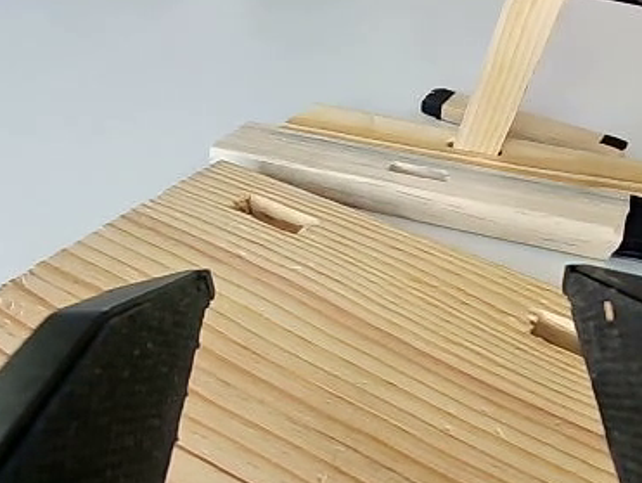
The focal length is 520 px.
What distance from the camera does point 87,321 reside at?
7.1cm

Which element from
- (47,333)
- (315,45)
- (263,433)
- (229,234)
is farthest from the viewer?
(315,45)

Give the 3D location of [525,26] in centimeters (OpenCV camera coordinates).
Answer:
(10.2, -10.7, 25.4)

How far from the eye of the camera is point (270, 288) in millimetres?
201

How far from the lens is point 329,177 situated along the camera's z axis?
0.28 meters

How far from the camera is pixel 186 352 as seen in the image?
9.1 centimetres

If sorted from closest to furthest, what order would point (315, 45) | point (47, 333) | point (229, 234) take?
1. point (47, 333)
2. point (229, 234)
3. point (315, 45)

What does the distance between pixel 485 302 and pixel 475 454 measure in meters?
0.07

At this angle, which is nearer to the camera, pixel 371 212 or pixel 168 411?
pixel 168 411

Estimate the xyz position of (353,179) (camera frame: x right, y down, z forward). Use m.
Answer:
(0.018, -0.033, 0.276)

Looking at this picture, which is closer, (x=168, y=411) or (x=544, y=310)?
(x=168, y=411)

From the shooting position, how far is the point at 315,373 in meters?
0.17

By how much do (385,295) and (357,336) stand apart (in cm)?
2.4

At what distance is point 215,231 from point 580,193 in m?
0.18

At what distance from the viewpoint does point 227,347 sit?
0.18 meters

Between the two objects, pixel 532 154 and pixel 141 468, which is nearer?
pixel 141 468

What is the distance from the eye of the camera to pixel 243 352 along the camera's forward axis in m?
0.18

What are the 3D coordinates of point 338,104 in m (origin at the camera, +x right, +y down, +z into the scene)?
(0.013, -0.097, 0.375)

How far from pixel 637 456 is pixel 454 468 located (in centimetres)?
8.1

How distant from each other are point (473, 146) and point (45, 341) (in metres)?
0.26

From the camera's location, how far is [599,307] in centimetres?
8.1

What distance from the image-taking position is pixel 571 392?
16.2 cm
